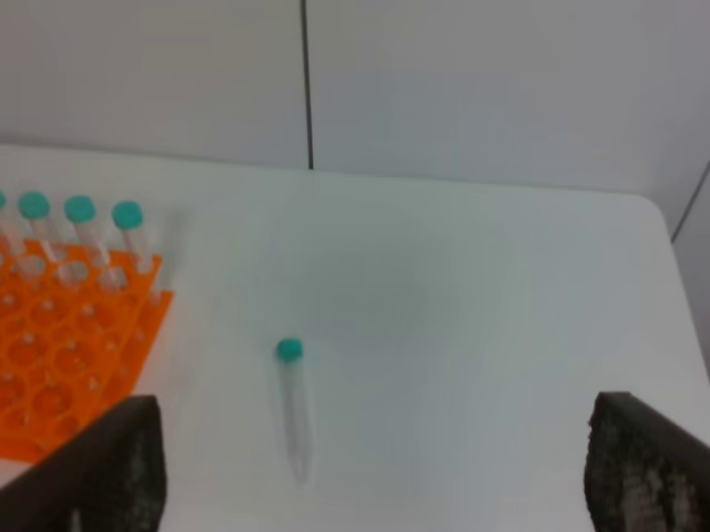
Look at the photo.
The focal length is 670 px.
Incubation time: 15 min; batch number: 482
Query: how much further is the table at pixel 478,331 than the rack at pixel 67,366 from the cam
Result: About 86 mm
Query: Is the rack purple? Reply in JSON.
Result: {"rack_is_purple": false, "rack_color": "orange"}
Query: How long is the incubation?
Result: The incubation time is 15 minutes.
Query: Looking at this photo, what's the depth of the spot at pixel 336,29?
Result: About 581 mm
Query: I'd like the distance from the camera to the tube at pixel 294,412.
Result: About 514 mm
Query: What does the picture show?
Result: A clear tube with a teal cap lies on a white table beside an orange rack holding similar tubes, with dark gripper fingers at the lower edges.
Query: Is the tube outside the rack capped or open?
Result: It is capped.
